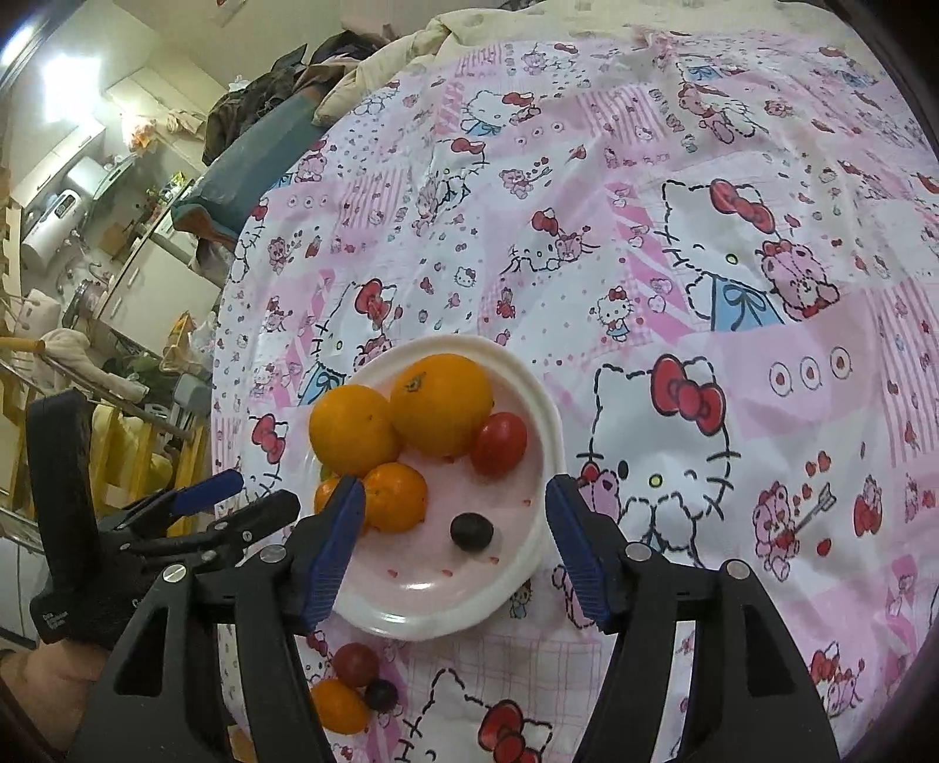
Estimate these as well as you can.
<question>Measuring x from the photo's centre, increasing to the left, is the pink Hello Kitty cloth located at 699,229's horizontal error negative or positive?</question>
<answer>negative</answer>
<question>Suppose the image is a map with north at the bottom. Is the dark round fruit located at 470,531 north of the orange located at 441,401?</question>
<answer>yes</answer>
